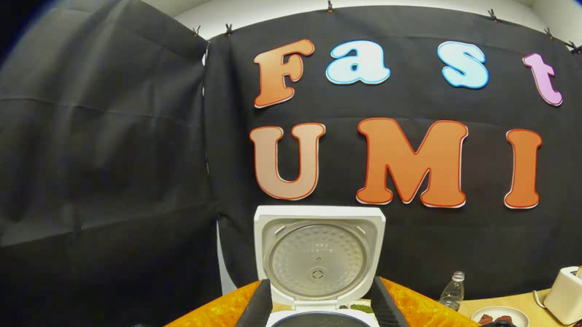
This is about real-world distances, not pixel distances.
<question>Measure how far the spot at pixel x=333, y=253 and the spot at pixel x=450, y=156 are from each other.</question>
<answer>About 511 millimeters.</answer>
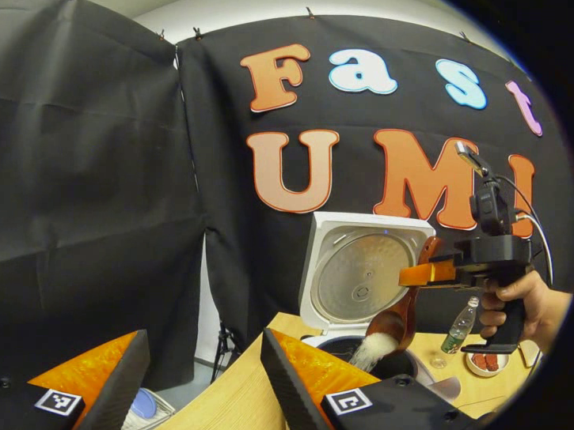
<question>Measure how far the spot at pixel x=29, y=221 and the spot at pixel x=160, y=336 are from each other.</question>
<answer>About 761 millimeters.</answer>
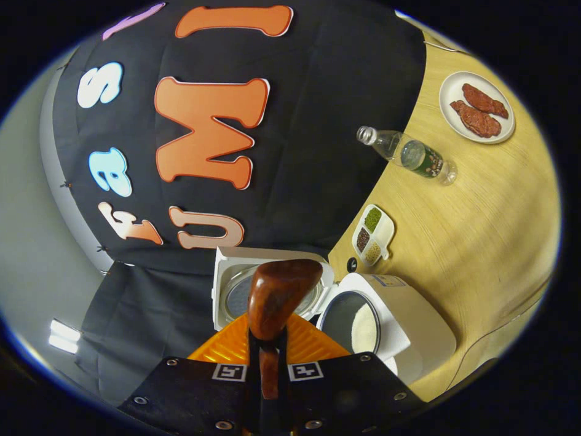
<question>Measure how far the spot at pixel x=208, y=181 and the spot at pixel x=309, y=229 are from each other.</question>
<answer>About 402 millimeters.</answer>
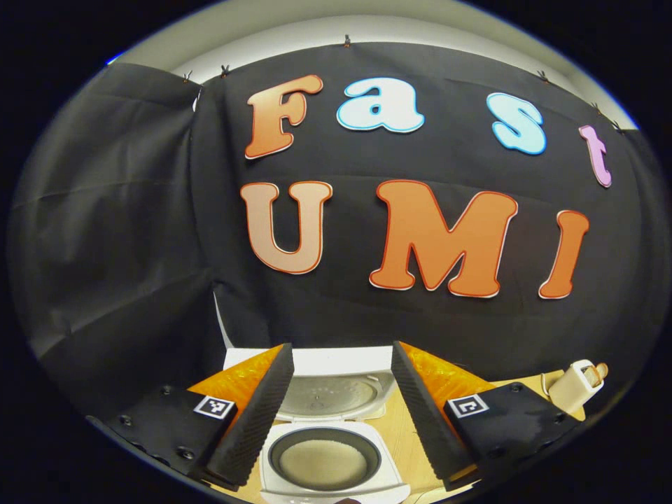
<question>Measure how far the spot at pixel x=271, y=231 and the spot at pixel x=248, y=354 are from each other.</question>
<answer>About 527 millimeters.</answer>
